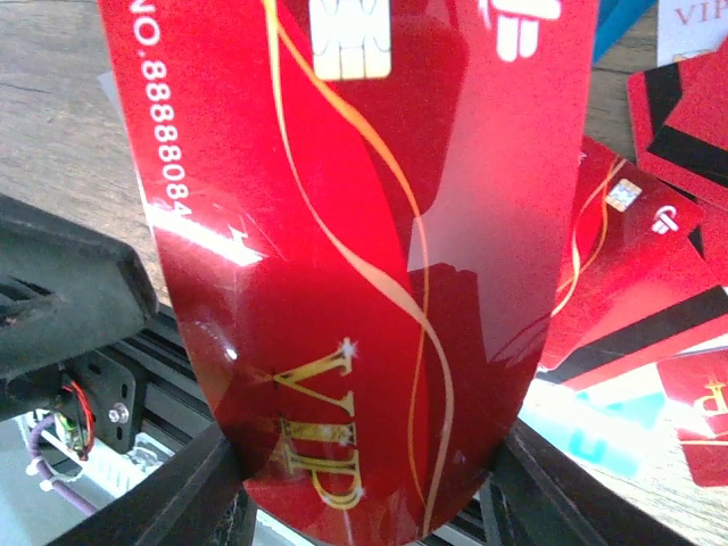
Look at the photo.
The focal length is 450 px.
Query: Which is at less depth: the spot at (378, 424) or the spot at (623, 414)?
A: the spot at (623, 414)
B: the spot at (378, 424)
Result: B: the spot at (378, 424)
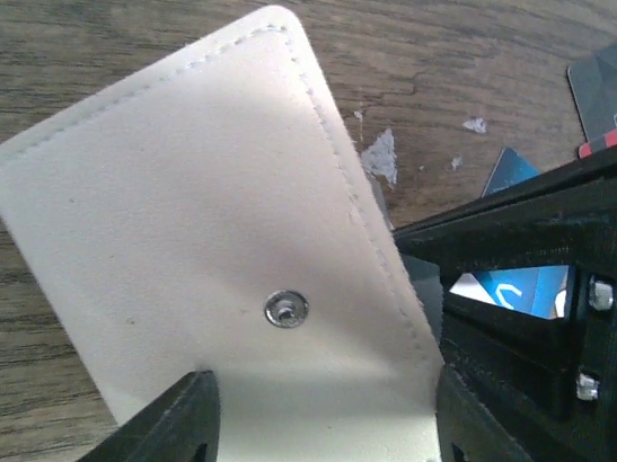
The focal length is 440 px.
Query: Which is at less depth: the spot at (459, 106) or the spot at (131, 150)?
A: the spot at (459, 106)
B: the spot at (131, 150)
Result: B: the spot at (131, 150)
